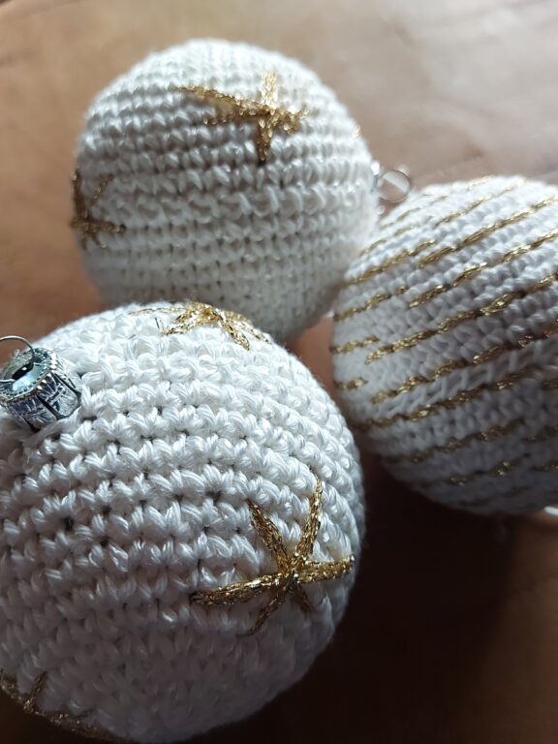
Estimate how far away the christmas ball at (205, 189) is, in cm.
16.8
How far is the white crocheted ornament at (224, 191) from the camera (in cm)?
16.8
